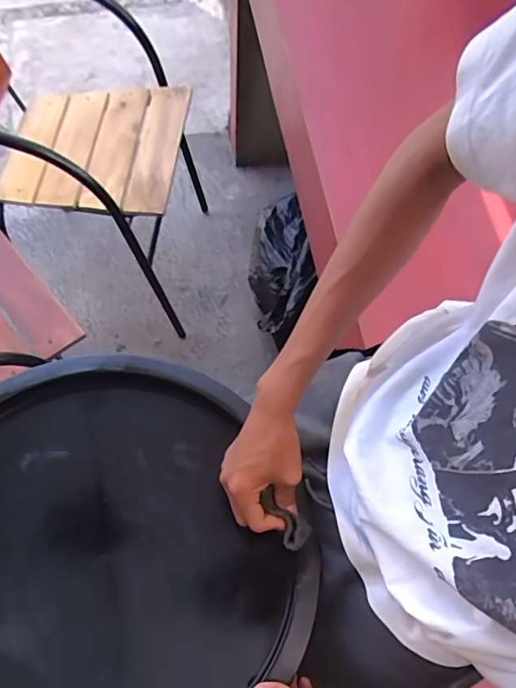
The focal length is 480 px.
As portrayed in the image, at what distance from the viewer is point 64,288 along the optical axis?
63.08 inches

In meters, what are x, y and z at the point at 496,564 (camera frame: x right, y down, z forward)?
(0.170, 0.158, 0.319)

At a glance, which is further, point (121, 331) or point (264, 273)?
point (121, 331)

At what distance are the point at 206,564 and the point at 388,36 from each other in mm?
1581

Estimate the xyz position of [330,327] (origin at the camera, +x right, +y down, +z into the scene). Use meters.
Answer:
(0.065, -0.008, 0.459)

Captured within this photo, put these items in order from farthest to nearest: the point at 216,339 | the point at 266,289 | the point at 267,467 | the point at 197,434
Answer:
the point at 216,339
the point at 266,289
the point at 197,434
the point at 267,467

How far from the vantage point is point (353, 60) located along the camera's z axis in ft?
5.145

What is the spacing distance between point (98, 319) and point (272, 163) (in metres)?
0.854

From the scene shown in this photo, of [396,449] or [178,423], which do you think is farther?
[178,423]

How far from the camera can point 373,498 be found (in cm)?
39.1

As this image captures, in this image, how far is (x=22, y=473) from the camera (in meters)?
0.506

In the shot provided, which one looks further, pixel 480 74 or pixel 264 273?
pixel 264 273

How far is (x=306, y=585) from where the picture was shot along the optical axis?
0.455 m

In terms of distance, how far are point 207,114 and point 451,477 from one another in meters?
2.252

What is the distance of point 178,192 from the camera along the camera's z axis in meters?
1.835

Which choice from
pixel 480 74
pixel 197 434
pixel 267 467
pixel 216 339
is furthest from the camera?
pixel 216 339

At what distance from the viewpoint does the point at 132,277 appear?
1.609 metres

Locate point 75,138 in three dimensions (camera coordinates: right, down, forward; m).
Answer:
(-0.448, -0.472, 1.284)

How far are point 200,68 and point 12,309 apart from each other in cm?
177.3

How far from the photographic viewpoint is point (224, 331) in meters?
1.517

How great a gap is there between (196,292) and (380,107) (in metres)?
0.776

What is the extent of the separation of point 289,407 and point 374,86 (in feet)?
4.686

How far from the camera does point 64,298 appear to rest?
5.173 ft
